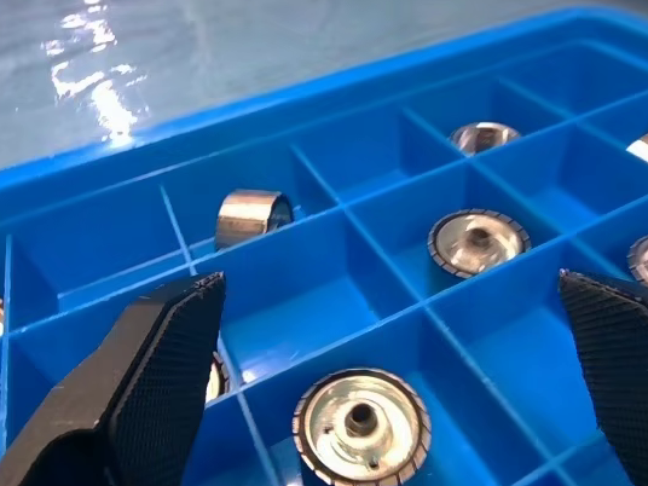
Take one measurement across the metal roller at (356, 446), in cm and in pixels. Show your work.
True size ~ 3.5 cm
Opposite edges: (296, 446), (428, 446)
Apparent size = 428 - 296 = 132 px
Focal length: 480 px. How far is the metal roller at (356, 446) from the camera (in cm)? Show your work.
Distance from the camera = focal length * true size / apparent size = 480 * 3.5 / 132 = 12.7 cm
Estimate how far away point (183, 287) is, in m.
0.088
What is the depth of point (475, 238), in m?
0.180
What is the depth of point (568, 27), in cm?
23.1
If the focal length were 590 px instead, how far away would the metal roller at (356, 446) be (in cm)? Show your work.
Distance from the camera = focal length * true size / apparent size = 590 * 3.5 / 132 = 15.6 cm
